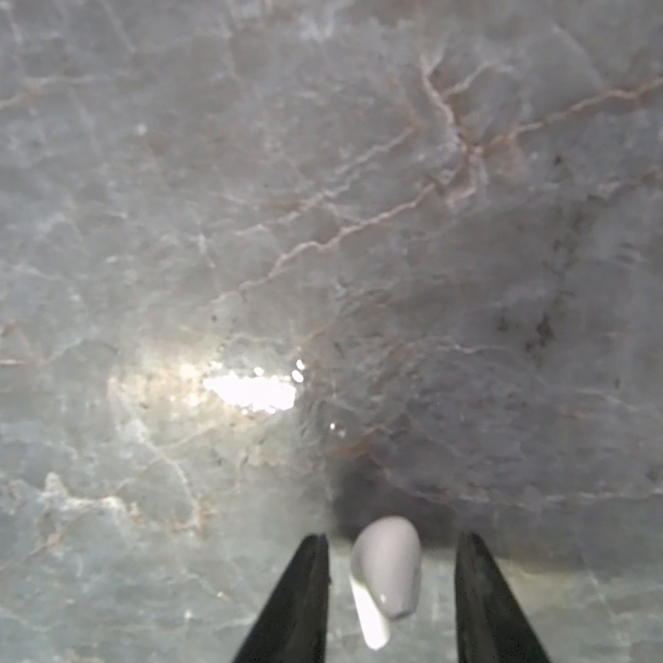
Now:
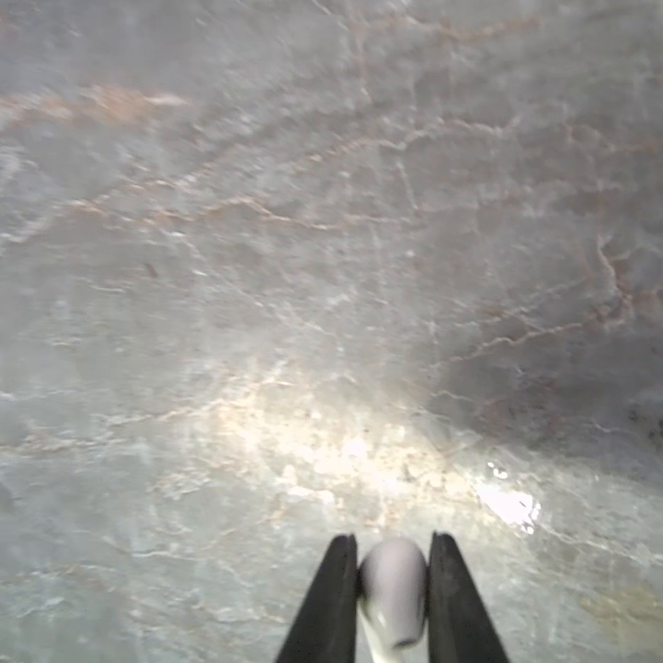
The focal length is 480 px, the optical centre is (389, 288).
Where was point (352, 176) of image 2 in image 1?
[16, 6]
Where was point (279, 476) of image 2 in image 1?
[41, 490]
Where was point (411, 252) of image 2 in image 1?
[142, 127]
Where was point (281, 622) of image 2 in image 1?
[99, 661]
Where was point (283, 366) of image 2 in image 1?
out of view
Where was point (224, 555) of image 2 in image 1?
[0, 600]
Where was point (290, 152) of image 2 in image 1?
out of view
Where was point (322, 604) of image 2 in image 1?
on the gripper
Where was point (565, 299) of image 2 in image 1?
[387, 169]
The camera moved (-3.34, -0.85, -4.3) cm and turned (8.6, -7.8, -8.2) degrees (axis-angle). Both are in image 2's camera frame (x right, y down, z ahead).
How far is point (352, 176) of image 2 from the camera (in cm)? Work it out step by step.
Same point in image 1: (16, 6)
Lens distortion: small, but non-square pixels can throw off triangulation
Depth by eye ≈ 13.5 cm
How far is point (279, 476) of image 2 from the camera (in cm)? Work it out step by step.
Same point in image 1: (41, 490)
Lens distortion: small, but non-square pixels can throw off triangulation
Depth by eye ≈ 15.2 cm
